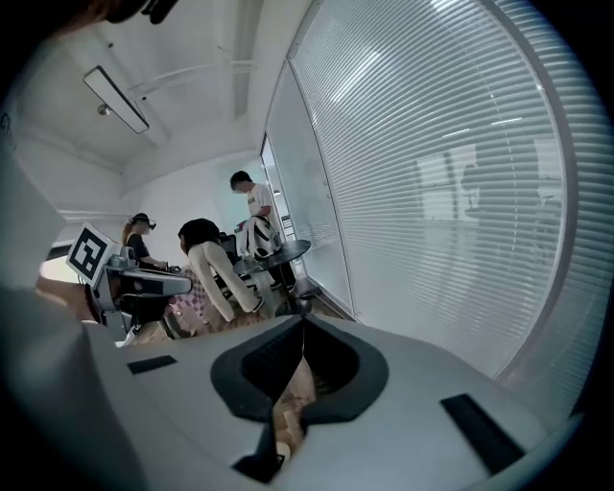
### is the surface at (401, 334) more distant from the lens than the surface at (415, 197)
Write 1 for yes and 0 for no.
1

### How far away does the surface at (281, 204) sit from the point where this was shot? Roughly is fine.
Depth: 2.9 m.

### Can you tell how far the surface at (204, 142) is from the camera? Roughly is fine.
Close to 2.1 m.

